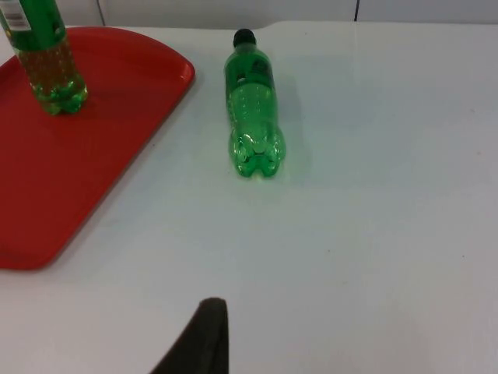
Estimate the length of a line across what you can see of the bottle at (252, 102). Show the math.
True span ≈ 5.6 cm
Opposite edges: (227, 104), (276, 101)
Span in pixels = √((276 - 227)² + (104 - 101)²) = 49 px
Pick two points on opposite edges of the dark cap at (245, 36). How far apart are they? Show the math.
True span ≈ 2.8 cm
Opposite edges: (233, 38), (254, 35)
Span in pixels = √((254 - 233)² + (38 - 35)²) = 21 px
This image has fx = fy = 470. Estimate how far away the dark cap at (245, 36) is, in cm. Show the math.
Distance from the camera = focal length × true span / span in pixels = 470 × 2.8 / 21 = 62.7 cm
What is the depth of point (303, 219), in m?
0.47
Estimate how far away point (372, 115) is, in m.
0.57
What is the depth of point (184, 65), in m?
0.62
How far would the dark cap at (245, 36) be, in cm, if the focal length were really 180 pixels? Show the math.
Distance from the camera = focal length × true span / span in pixels = 180 × 2.8 / 21 = 24.0 cm
